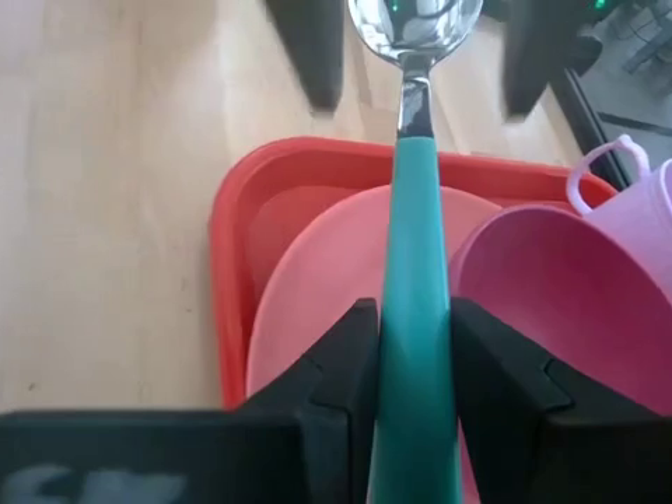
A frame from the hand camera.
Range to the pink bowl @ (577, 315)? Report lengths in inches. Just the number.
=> 9.4
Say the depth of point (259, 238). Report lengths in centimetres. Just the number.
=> 23.7
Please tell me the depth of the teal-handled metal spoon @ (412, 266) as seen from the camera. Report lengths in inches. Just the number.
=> 3.8
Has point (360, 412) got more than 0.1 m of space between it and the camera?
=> no
